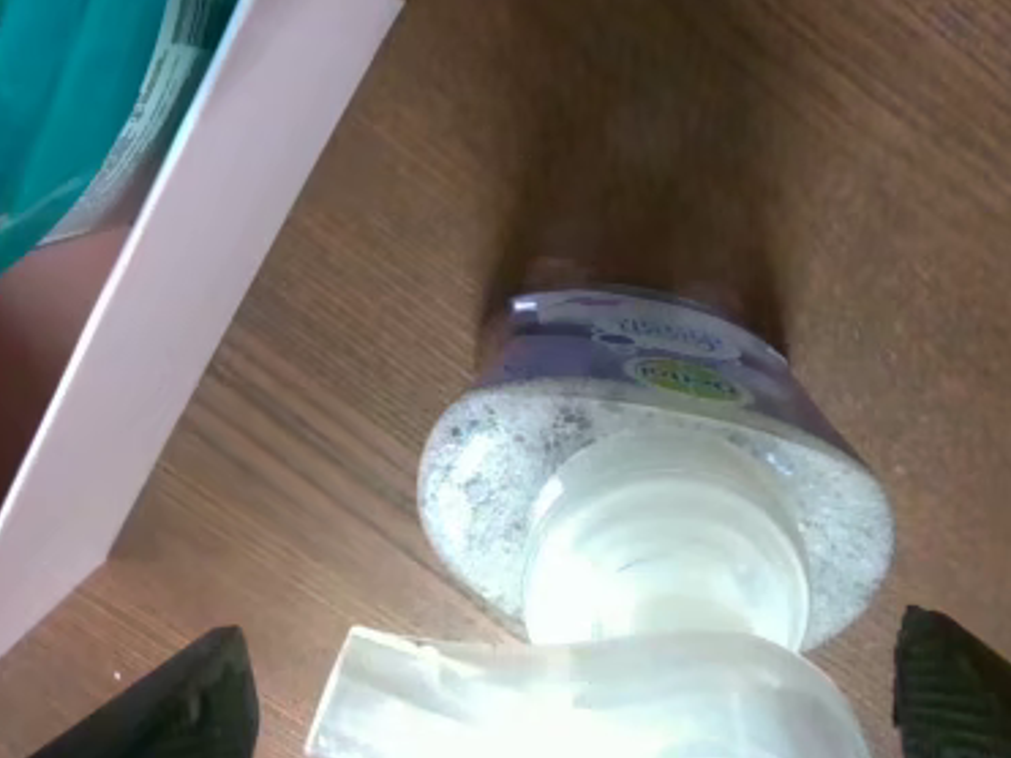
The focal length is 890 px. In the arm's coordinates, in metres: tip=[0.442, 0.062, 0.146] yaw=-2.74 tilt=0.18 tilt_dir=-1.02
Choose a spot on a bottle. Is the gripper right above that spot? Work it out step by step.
Bottle: pixel (660, 519)
Spot straight below the gripper: (538, 676)
Error right in the image ≈ 0.017 m
Error up in the image ≈ 0.002 m
Image right, in the arm's axes = (cos(yaw), sin(yaw)) = (cos(-2.74), sin(-2.74)) = (-0.920, -0.391)
Image up, in the arm's axes = (-sin(yaw), cos(yaw)) = (0.391, -0.920)
Move = error right × image right + error up × image up = 0.017 × (-0.920, -0.391) + 0.002 × (0.391, -0.920) = (-0.015, -0.008) m
Target = tip + move = (0.442, 0.062) + (-0.015, -0.008) = (0.427, 0.054) m
Length of the move = √((-0.015)² + (-0.008)²) = 0.017 m
Lined up (within 0.02 m)? 0.017 < 0.02, so yes
